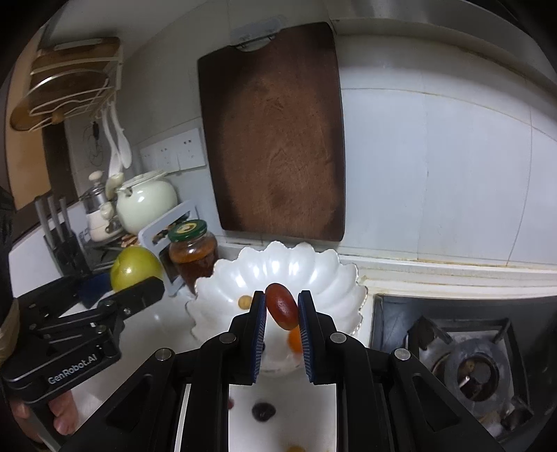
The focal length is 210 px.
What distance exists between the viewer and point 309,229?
0.390 meters

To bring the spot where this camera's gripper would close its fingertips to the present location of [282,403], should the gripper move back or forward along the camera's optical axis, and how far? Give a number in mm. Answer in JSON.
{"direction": "forward", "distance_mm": 91}

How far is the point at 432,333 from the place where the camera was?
216 millimetres

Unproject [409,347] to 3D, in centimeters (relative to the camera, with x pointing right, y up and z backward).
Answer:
(17.6, -14.9, -23.0)

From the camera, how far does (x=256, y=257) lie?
0.439m

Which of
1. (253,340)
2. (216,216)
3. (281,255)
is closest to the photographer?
(253,340)

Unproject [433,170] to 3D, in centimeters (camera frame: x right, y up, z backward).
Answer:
(25.6, 11.6, -28.2)

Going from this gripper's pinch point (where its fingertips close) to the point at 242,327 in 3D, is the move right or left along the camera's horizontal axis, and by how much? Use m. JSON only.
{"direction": "left", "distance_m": 0.018}

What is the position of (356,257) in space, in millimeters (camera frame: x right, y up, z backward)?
(152, -37, -418)

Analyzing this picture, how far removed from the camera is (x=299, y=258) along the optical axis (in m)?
0.436

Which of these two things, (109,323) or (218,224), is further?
(218,224)

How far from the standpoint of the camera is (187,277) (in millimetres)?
394

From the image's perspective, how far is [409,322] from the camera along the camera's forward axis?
29.6 centimetres

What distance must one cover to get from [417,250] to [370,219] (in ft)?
0.386

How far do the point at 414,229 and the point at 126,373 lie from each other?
0.588m

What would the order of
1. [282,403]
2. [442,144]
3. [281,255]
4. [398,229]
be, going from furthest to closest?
[281,255] > [398,229] > [442,144] > [282,403]

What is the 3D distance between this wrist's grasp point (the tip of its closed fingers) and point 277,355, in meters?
0.203

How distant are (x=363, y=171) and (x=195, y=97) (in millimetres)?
380

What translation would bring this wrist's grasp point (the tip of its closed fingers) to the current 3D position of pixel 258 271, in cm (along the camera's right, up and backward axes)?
(-4.7, -3.0, -30.3)

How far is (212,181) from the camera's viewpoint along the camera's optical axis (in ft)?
1.389

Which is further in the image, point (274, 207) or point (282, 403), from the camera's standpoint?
point (274, 207)

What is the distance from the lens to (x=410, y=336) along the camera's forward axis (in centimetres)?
24.5

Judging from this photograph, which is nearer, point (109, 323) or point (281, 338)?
point (109, 323)

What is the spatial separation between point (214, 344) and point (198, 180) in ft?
1.559

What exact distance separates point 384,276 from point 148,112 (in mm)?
705

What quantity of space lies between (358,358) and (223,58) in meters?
0.455

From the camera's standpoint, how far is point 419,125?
0.257 meters
